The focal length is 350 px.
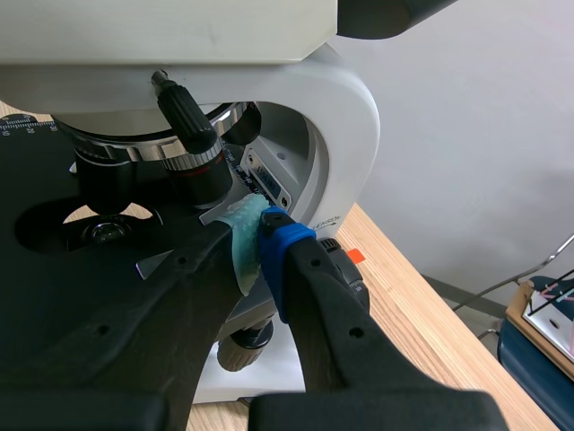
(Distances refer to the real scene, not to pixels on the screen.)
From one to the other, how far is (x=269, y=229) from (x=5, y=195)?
0.383 ft

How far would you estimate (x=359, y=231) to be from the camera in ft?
1.633

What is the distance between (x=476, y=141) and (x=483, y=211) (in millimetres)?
293

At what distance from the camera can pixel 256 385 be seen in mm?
264

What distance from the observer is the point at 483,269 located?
1.374 meters

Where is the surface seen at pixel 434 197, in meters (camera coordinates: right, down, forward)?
(0.472, -0.052, 1.168)

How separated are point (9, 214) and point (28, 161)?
0.104 ft

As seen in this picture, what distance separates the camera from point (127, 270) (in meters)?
0.140

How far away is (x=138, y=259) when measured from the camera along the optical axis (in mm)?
145

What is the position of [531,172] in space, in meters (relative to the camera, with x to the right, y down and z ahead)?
(0.721, -0.123, 1.048)

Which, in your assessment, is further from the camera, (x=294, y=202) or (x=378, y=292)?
(x=378, y=292)

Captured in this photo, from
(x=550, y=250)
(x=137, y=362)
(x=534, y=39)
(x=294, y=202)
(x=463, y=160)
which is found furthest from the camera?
(x=550, y=250)

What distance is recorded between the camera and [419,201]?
1183 millimetres

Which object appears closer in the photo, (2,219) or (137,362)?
(137,362)

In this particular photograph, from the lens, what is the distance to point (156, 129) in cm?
10.9

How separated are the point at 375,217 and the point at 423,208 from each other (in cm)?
16.7

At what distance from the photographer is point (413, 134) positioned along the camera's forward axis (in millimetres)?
1001

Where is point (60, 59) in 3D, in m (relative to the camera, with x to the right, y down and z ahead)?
(-0.052, -0.034, 0.077)

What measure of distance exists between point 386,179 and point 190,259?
1.097 meters

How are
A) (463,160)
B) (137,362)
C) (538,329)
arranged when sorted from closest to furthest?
1. (137,362)
2. (538,329)
3. (463,160)

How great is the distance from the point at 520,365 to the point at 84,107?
104.6 cm

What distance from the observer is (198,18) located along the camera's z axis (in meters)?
0.082
